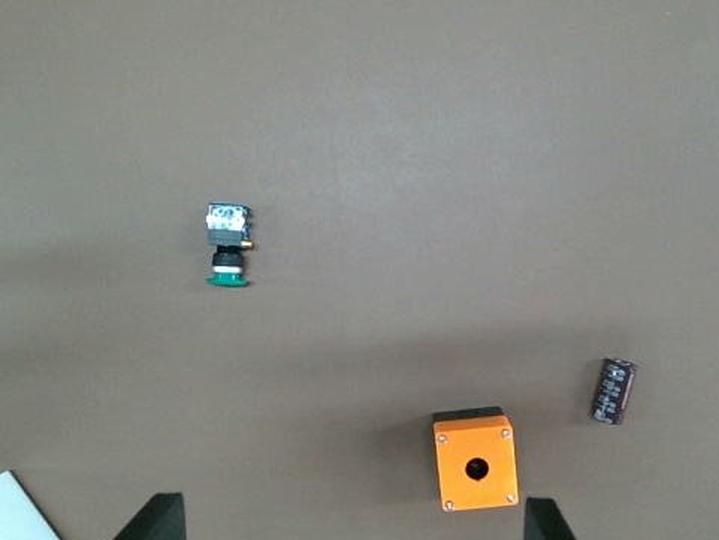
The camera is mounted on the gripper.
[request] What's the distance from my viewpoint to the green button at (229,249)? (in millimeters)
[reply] 574 millimeters
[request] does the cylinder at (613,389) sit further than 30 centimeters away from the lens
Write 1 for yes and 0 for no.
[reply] 1
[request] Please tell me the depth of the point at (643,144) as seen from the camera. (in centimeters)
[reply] 55.5 centimeters
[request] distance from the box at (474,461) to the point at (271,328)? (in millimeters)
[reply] 242 millimeters
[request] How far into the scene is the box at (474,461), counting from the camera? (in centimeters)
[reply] 53.7 centimeters
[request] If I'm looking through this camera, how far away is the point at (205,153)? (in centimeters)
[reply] 59.1 centimeters
